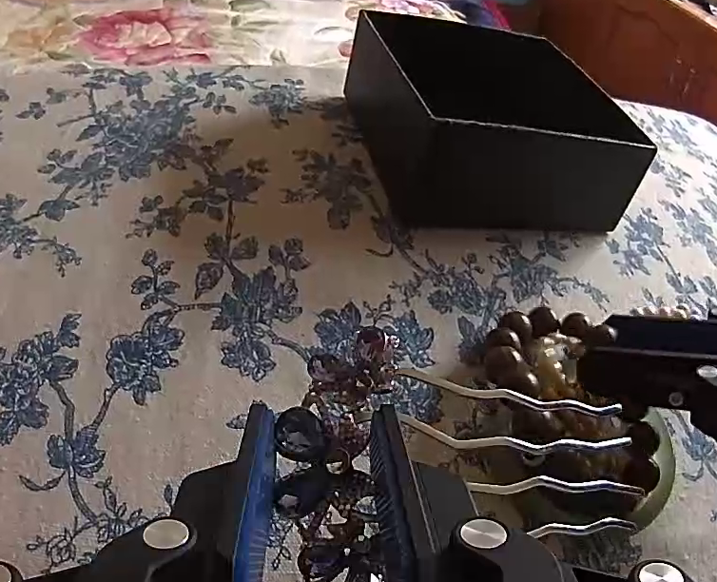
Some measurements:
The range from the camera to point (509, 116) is 36.0 centimetres.
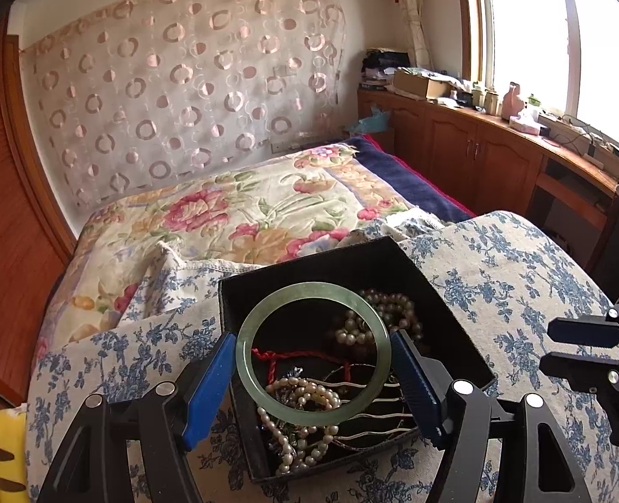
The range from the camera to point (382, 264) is 19.6 centimetres.
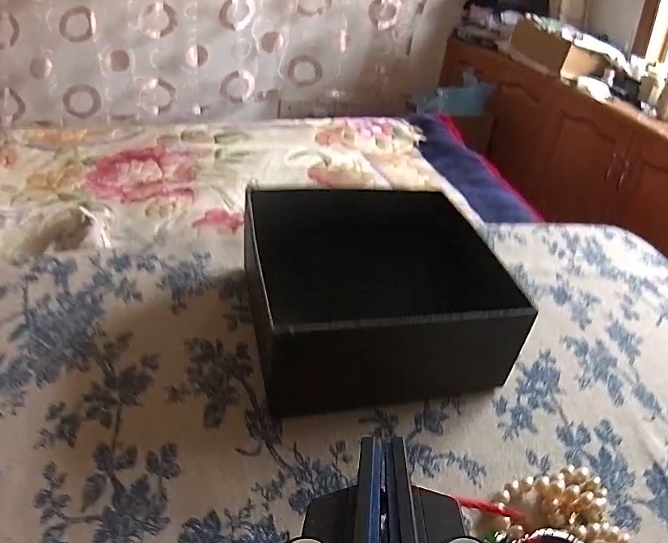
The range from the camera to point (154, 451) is 20.4 centimetres.
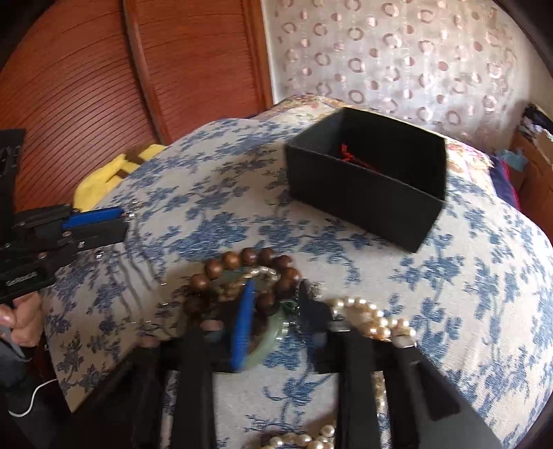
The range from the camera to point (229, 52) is 80.1 centimetres.
